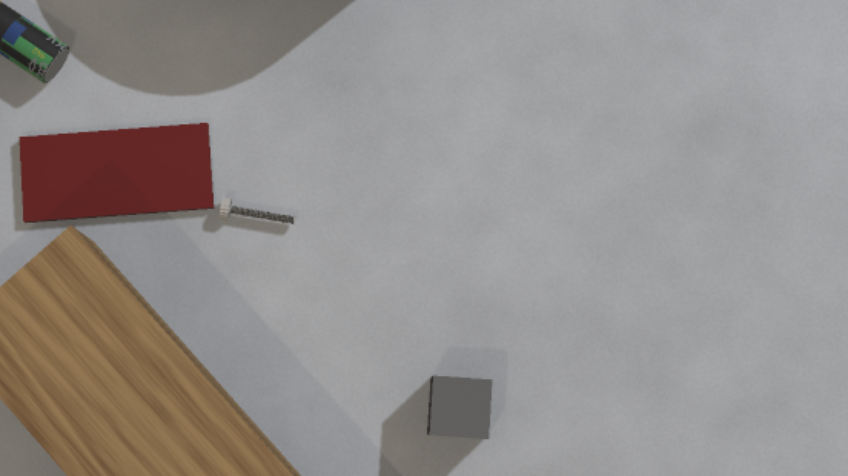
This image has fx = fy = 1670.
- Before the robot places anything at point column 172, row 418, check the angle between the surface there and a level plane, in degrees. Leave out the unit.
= 0
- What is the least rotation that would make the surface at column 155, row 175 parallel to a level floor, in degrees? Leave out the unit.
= 0
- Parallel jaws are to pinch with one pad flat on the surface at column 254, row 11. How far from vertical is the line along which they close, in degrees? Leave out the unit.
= 0
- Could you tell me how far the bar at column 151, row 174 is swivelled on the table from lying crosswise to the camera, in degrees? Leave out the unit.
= 5
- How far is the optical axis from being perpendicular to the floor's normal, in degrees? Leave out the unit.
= 83
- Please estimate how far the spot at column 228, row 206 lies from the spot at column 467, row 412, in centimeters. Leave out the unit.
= 10
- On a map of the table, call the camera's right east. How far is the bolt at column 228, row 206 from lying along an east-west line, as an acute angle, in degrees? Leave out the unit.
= 9
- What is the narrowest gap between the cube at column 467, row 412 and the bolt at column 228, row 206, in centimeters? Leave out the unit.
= 7
